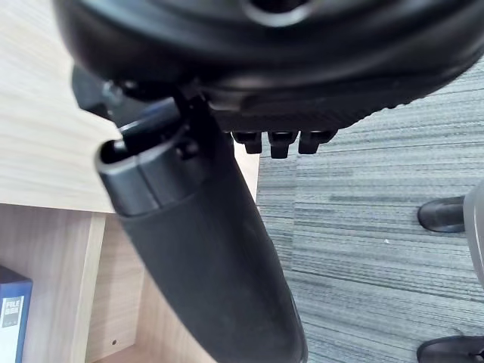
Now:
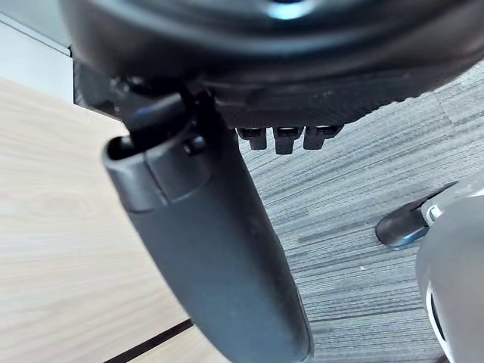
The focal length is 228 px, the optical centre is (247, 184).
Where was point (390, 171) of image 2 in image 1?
[459, 157]
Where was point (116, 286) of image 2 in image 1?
hidden
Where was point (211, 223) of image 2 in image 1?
moved
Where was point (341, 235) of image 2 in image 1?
[378, 205]
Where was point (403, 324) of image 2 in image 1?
[405, 302]
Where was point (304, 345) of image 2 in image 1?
on the gripper
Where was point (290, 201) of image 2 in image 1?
[337, 157]
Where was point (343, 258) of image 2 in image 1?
[370, 227]
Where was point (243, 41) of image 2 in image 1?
moved
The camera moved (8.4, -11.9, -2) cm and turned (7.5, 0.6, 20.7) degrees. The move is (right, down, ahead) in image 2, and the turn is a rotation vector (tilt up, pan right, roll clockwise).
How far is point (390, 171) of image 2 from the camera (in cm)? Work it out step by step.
In image 1: (459, 157)
Lens distortion: small
Corrected for the turn = (459, 157) rotated by (-7.5, -0.6, -20.7) degrees = (432, 116)
Disparity in y = 116 - 171 = -55 px
Pixels from centre = 116 - 184 = -68 px
Depth = (focal length · move down - pixels from centre · move ahead) / disparity = (228 · (-11.9) - (-68) · (-2)) / (-55) = (-2713.2 - 136) / (-55) = -2849.2 / (-55) = 51.8 cm
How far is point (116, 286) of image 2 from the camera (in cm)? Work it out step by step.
In image 1: hidden, so can't triangulate
Depth by eye ≈ 36.8 cm
